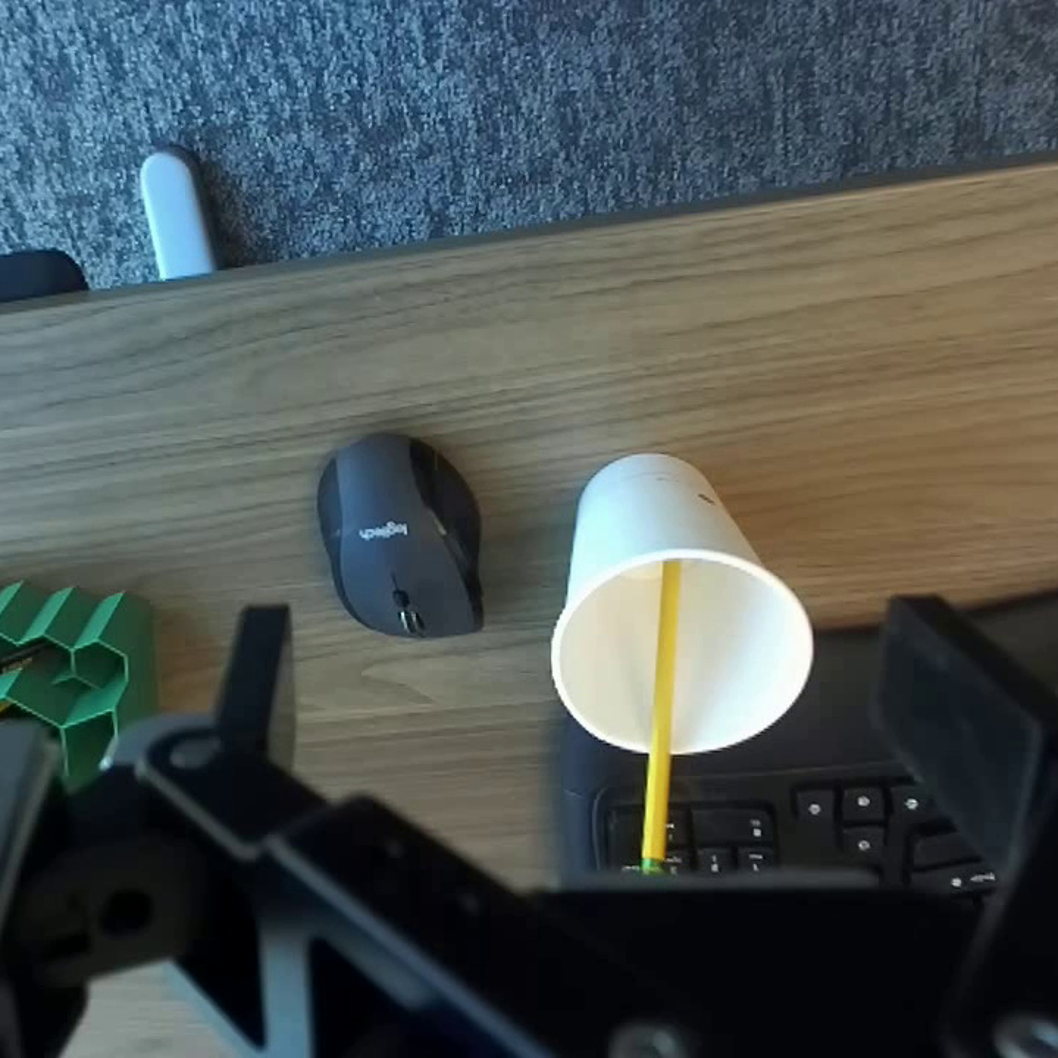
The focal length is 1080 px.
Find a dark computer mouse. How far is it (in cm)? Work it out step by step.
Pixel: (400, 519)
Edge pixels: (397, 435), (401, 635)
Size in the image = √((401 - 397)² + (635 - 435)²) = 200 px
Physical size ≈ 8.9 cm
Depth = focal length · physical size / size in the image = 1080 · 8.9 / 200 = 48.1 cm
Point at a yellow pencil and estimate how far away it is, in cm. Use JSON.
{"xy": [654, 854], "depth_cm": 44.7}
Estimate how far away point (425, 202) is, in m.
1.186
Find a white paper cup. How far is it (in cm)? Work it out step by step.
Pixel: (654, 516)
Edge pixels: (558, 694), (749, 548)
Size in the image = √((749 - 558)² + (694 - 548)²) = 240 px
Physical size ≈ 8.6 cm
Depth = focal length · physical size / size in the image = 1080 · 8.6 / 240 = 38.7 cm
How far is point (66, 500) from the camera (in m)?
0.514
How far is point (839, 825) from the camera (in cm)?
50.5
